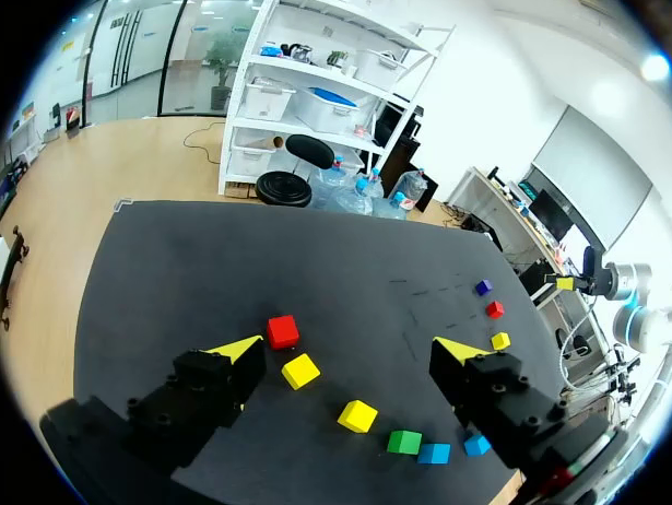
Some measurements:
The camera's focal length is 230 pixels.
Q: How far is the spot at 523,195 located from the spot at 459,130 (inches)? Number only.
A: 53.9
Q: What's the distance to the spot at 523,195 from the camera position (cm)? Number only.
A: 227.6
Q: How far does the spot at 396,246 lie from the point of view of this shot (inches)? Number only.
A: 19.4
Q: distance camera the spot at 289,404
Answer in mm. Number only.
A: 217
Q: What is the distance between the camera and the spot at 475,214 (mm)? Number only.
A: 2916
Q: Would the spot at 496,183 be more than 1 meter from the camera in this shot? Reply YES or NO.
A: YES
